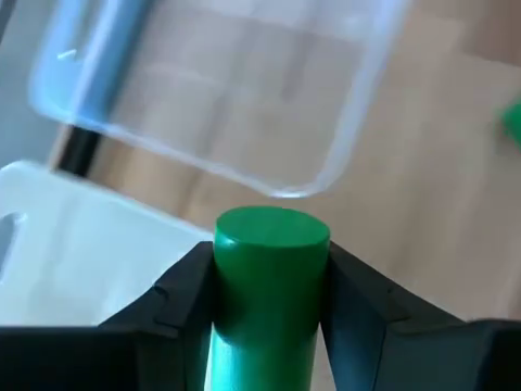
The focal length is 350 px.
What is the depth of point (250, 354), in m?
0.09
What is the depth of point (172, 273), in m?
0.08
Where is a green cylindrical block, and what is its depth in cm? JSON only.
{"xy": [270, 270], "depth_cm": 7.9}
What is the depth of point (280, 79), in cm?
26.6
